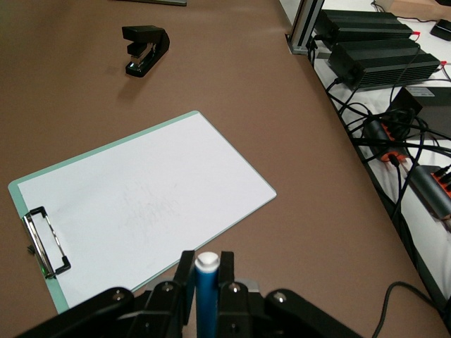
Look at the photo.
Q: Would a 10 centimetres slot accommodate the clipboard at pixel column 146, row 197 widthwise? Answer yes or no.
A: no
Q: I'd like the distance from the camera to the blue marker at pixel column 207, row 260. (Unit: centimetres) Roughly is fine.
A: 14 centimetres
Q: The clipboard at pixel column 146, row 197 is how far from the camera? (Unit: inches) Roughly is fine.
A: 15 inches
